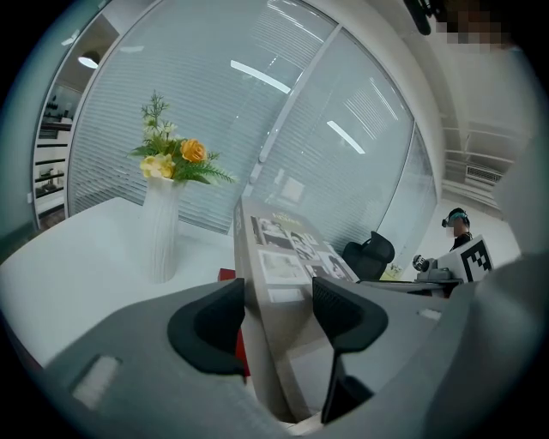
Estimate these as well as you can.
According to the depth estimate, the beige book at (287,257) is 11.8 centimetres from the camera.
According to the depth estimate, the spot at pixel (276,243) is 12.5 centimetres from the camera.
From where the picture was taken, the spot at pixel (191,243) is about 39.9 centimetres away.
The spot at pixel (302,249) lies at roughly 13.3 centimetres from the camera.
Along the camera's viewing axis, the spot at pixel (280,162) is 56.2 centimetres out.
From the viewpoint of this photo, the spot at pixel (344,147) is 62.1 centimetres away.
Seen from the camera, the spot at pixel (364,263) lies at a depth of 79.2 centimetres.
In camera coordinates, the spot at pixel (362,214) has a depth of 83.2 centimetres.
